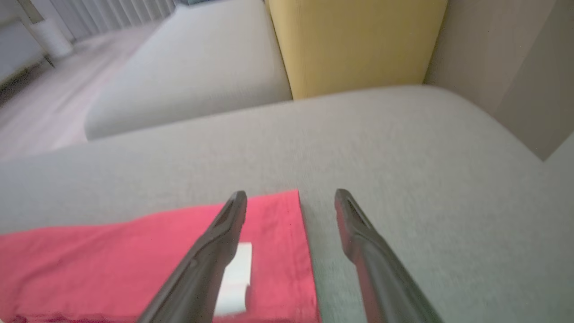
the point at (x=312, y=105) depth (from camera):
38 centimetres
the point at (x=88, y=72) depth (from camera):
187 centimetres
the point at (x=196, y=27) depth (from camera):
86 centimetres
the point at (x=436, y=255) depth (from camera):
19 centimetres
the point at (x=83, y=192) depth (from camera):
30 centimetres
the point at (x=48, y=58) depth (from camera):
221 centimetres
